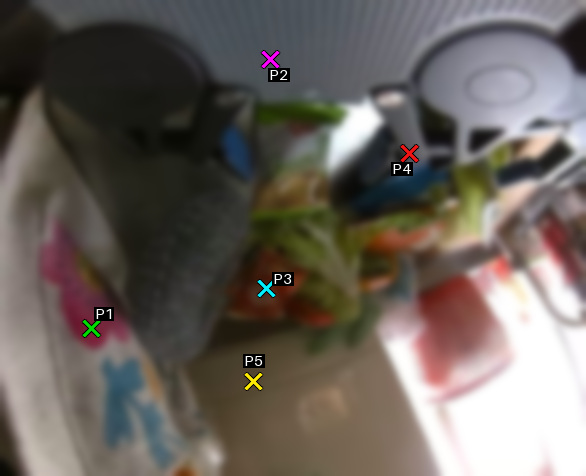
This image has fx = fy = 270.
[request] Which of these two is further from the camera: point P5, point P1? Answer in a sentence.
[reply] Point P5, it's more distant.
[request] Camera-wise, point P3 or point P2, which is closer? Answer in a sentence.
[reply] It's point P2.
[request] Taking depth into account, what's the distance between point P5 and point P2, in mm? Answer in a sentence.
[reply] It's about 341 millimetres.
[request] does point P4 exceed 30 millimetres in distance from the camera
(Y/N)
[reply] Y
